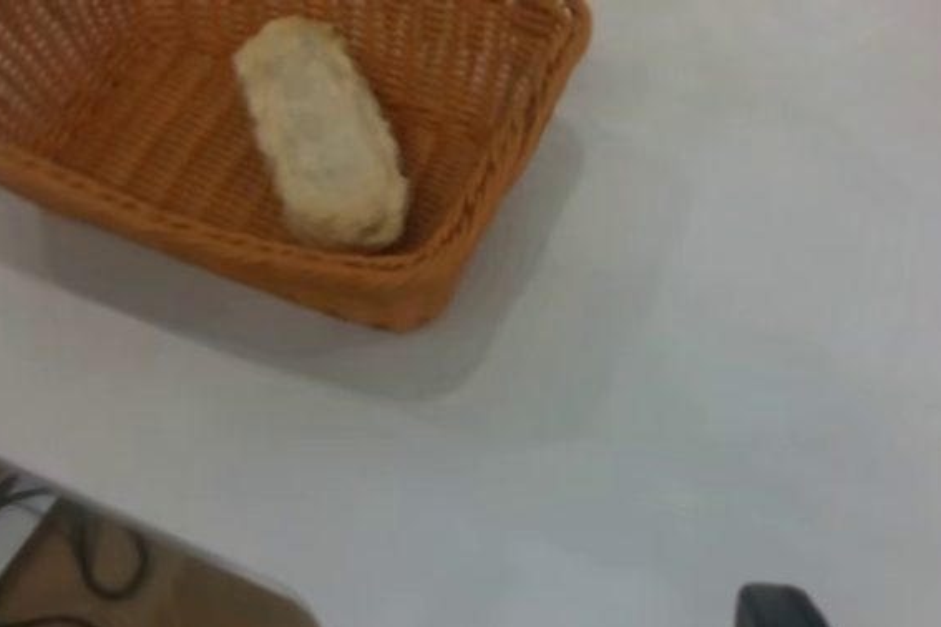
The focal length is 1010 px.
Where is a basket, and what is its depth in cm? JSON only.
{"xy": [117, 125], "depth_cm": 54.4}
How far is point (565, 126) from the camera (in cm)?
56.9
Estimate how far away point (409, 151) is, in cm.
54.4
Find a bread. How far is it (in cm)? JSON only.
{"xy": [326, 141], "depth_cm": 48.3}
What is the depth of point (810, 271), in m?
0.521
